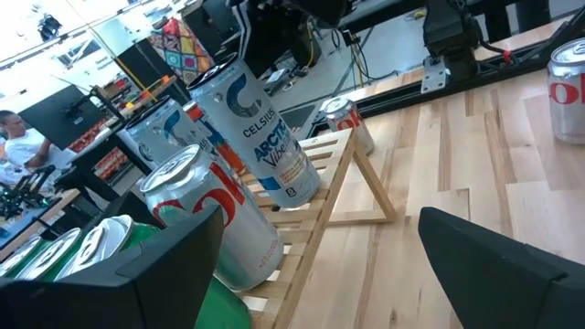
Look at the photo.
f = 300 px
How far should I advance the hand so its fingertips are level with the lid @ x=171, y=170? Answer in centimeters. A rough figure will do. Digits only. 11
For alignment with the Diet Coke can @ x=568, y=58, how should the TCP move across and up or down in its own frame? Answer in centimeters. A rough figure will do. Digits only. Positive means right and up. 30, 6
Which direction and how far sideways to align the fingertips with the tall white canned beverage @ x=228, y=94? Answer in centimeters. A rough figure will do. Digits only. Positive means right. -6
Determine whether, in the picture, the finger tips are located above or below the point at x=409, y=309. above
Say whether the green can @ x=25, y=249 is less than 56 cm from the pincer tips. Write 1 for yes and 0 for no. 1
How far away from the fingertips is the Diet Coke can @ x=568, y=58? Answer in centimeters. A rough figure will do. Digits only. 41
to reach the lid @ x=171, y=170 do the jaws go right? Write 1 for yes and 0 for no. 0
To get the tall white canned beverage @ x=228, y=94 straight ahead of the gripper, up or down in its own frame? up
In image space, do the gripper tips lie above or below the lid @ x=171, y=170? below
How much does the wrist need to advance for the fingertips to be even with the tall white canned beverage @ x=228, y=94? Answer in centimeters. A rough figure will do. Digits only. 14
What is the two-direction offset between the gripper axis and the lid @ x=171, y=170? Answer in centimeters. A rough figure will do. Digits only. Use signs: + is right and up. -10, -2
